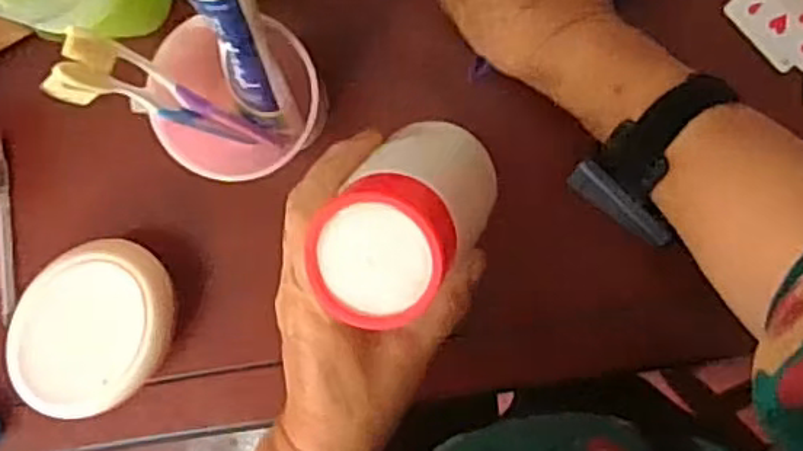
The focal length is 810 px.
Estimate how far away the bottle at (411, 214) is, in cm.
38.4
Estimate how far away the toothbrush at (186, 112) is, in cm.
45.3
